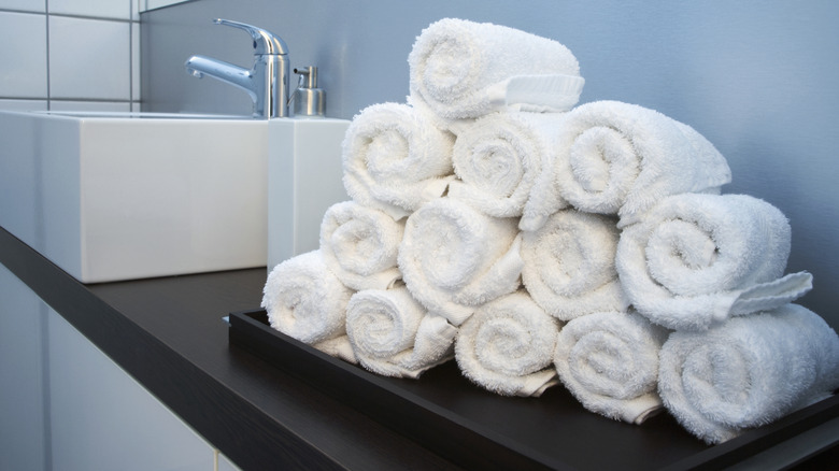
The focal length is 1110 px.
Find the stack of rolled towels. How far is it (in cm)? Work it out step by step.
Location: (555, 251)
Endpoints: (344, 173), (835, 350)
Apparent size = √((835 − 344)² + (350 − 173)²) = 522 px
Physical size ≈ 47.2 cm
Depth = focal length × physical size / apparent size = 1110 × 47.2 / 522 = 100.4 cm
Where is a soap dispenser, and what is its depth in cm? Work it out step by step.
Location: (309, 94)
Endpoints: (307, 67), (310, 116)
Apparent size = √((310 − 307)² + (116 − 67)²) = 49 px
Physical size ≈ 6.8 cm
Depth = focal length × physical size / apparent size = 1110 × 6.8 / 49 = 154.0 cm
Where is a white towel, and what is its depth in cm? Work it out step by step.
Location: (623, 163)
Endpoints: (535, 185), (715, 148)
Apparent size = √((715 − 535)² + (185 − 148)²) = 184 px
Physical size ≈ 16.2 cm
Depth = focal length × physical size / apparent size = 1110 × 16.2 / 184 = 97.7 cm
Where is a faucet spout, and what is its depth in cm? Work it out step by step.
Location: (255, 76)
Endpoints: (193, 56), (288, 90)
Apparent size = √((288 − 193)² + (90 − 56)²) = 101 px
Physical size ≈ 14.6 cm
Depth = focal length × physical size / apparent size = 1110 × 14.6 / 101 = 160.5 cm
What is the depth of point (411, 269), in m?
1.03
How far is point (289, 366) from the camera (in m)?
1.07
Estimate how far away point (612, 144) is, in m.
0.97
